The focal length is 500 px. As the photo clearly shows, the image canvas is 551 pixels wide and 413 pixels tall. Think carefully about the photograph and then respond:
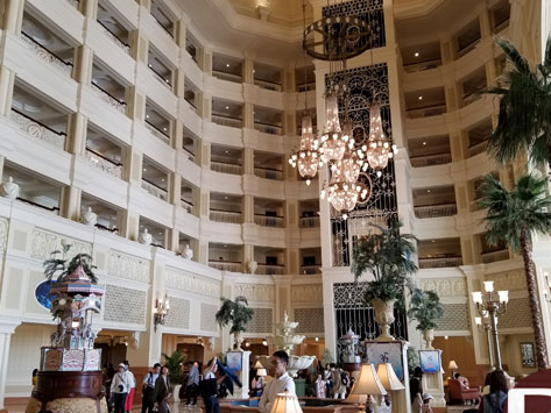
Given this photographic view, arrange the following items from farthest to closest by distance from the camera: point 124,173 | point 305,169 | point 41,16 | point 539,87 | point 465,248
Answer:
point 465,248 > point 124,173 > point 41,16 > point 305,169 > point 539,87

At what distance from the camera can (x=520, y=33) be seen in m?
14.8

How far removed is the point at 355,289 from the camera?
19258 millimetres

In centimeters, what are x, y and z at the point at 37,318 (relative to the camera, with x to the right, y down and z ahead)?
(-535, 252, 1097)

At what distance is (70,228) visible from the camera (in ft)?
40.5

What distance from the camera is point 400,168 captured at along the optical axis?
19861 mm

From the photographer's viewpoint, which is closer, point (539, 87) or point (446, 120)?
point (539, 87)

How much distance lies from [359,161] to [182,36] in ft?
37.5

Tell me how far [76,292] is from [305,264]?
18255mm

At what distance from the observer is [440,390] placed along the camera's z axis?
46.7 feet

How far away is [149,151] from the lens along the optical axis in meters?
17.0

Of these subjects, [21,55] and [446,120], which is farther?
[446,120]

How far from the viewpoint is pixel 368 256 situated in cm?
1284

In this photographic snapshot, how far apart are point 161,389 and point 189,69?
14.2 m

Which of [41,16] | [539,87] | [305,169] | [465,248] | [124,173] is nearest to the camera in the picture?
[539,87]

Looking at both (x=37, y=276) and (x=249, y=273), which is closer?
(x=37, y=276)

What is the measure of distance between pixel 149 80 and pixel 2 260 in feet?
29.7

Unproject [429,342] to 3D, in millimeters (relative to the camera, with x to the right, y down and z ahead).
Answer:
(4983, 4427, 16201)

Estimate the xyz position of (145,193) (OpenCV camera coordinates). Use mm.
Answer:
(-4318, -422, 16343)

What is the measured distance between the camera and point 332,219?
1997cm

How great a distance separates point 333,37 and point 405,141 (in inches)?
379

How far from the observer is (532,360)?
59.2 ft

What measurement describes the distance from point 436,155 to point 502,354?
8.97m
